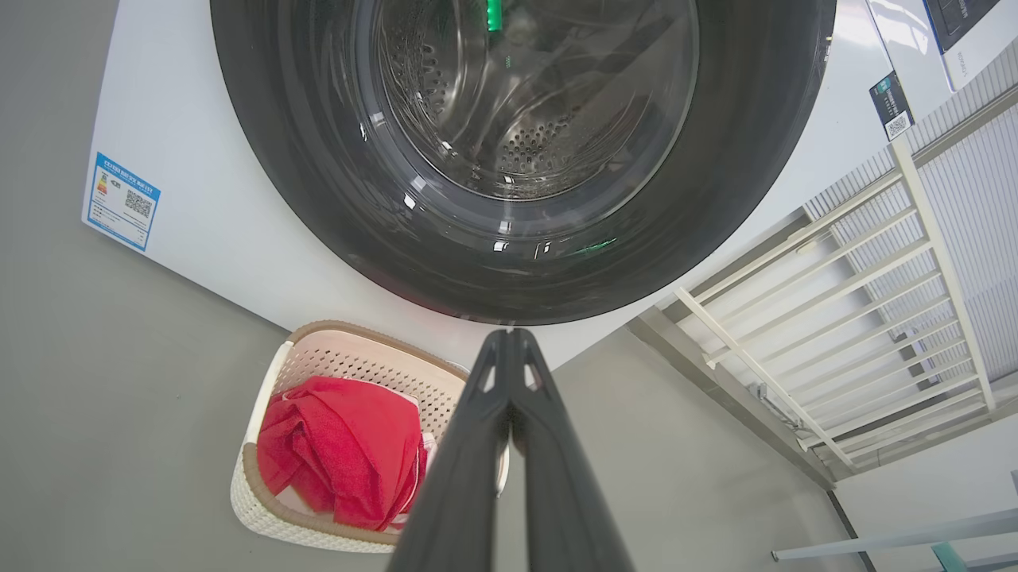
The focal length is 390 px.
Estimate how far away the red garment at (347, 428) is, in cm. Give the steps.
Physical span ≈ 15.5 cm
Opposite edges: (328, 511), (358, 381)
Span in the image = √((358 - 328)² + (511 - 381)²) = 133 px
Distance = focal length × physical span / span in the image = 390 × 15.5 / 133 = 45.5 cm
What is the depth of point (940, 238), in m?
1.144
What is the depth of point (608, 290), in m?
0.442
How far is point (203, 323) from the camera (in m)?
0.478
